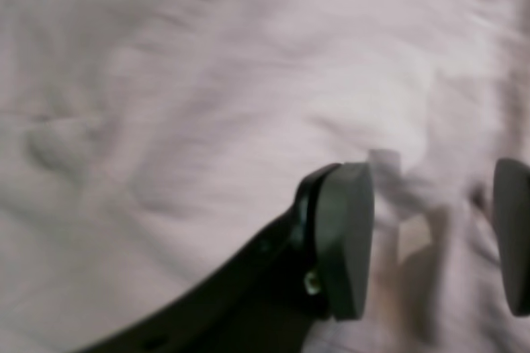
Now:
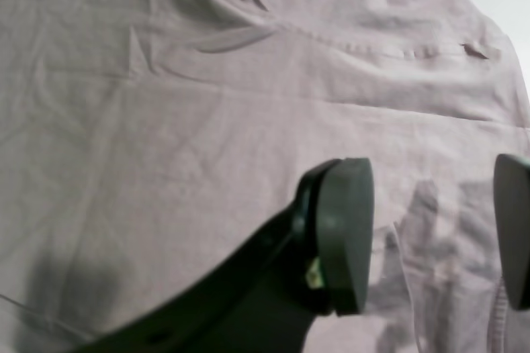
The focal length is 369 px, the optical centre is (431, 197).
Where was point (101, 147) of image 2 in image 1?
out of view
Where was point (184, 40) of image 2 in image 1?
out of view
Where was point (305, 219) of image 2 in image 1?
on the gripper
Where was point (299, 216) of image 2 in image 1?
on the gripper
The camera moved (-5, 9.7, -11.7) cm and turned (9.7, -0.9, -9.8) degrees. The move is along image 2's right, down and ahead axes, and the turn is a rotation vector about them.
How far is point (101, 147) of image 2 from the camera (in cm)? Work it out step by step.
In image 1: out of view, so can't triangulate
Depth by eye ≈ 25.6 cm
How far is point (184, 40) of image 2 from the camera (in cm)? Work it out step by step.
In image 1: out of view, so can't triangulate
Depth by eye ≈ 27.2 cm
